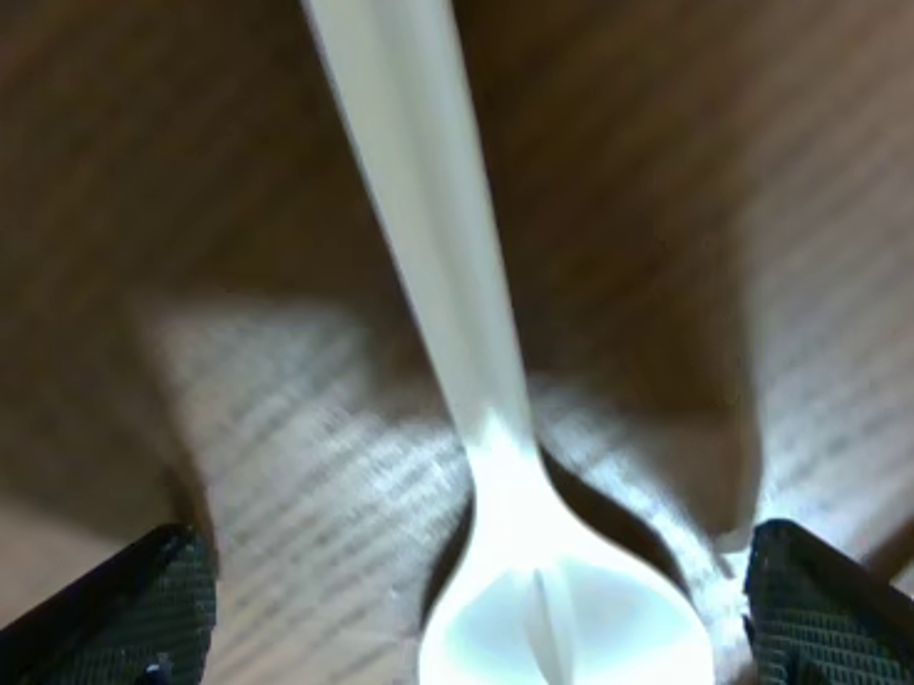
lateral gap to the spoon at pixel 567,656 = 13 mm to the right
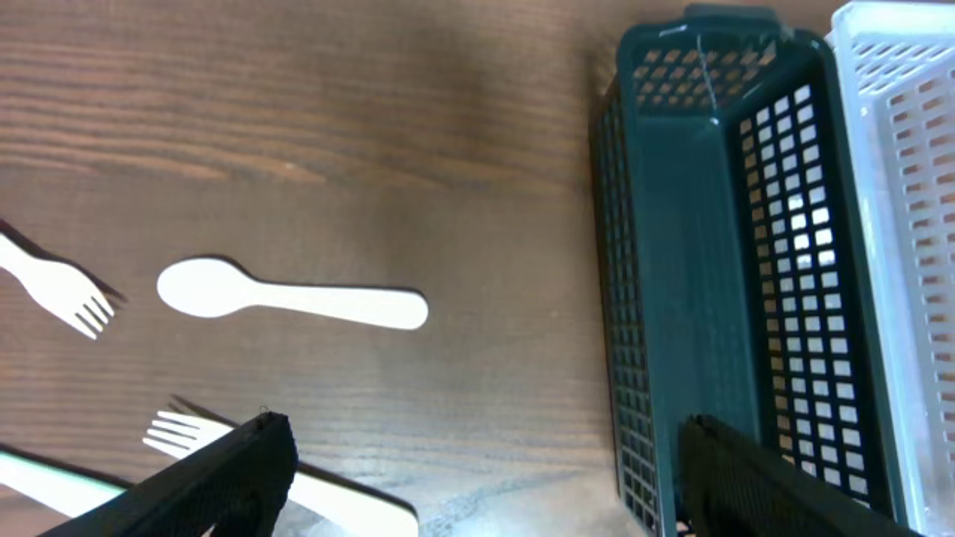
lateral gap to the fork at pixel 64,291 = 241 mm to the left
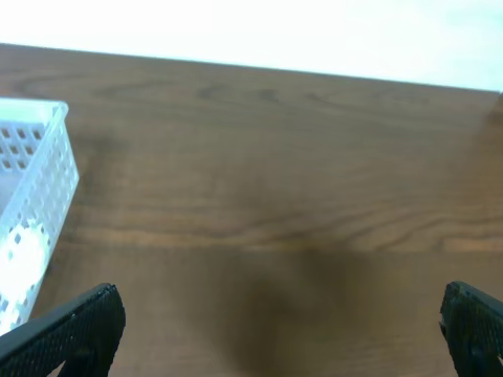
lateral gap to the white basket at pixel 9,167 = 275 mm to the left
